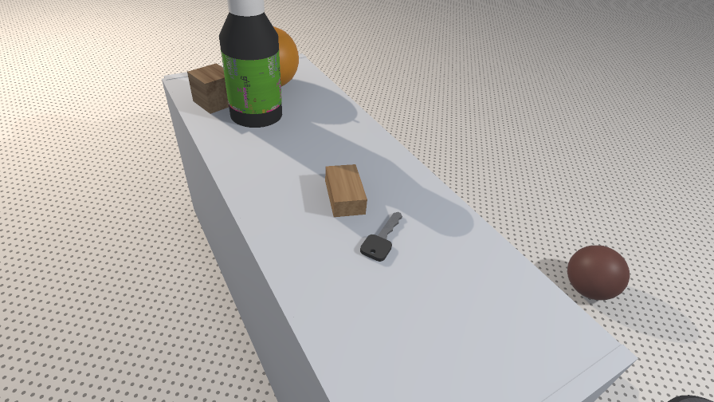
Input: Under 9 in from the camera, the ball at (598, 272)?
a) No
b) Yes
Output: a
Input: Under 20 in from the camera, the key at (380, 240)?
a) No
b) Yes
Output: b
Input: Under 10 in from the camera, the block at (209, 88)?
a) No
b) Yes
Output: a
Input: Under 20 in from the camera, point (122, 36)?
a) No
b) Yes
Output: a
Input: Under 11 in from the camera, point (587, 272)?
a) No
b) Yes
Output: a
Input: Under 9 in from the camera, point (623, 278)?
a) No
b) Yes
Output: a
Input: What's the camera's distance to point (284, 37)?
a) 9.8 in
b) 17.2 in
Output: b
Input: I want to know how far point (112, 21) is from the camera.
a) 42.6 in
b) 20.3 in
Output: a
